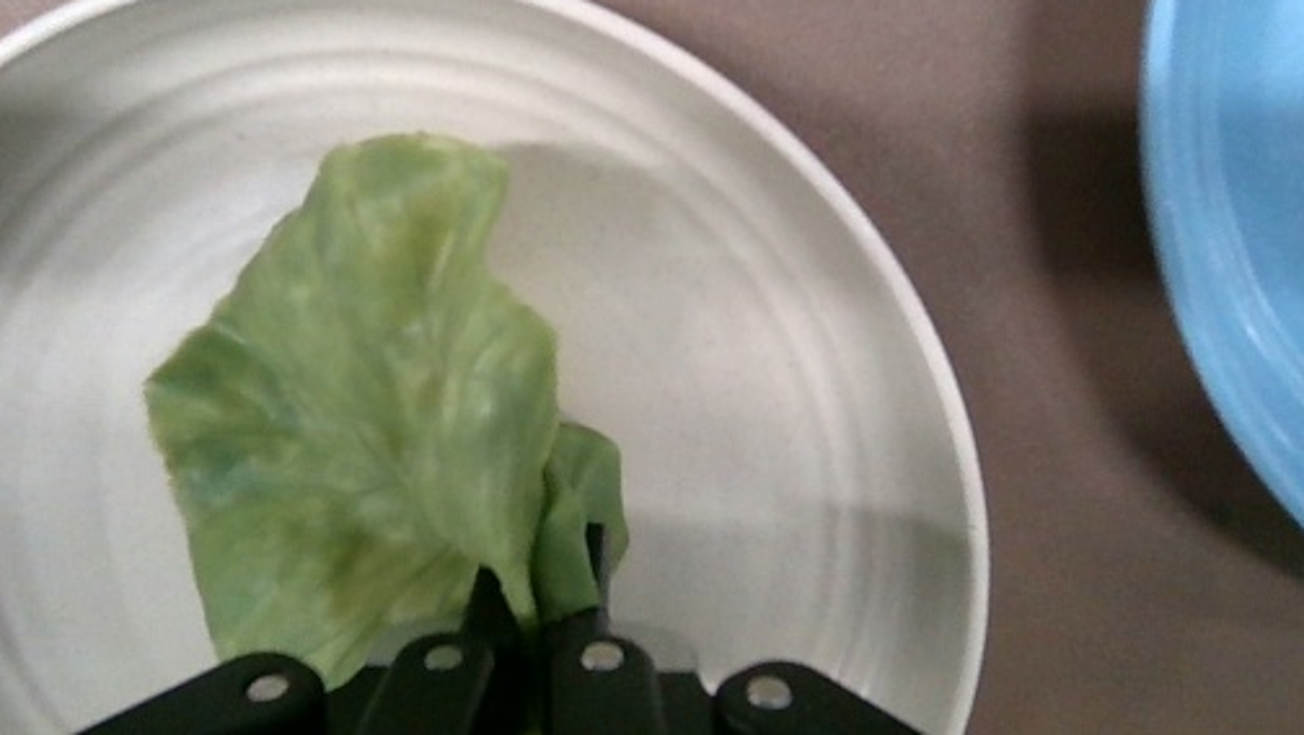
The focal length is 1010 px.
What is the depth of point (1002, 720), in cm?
18.1
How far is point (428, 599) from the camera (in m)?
0.146
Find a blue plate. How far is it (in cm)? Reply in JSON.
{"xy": [1289, 14], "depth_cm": 15.0}
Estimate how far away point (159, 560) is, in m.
0.178
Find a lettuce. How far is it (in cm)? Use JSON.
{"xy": [358, 430], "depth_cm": 14.3}
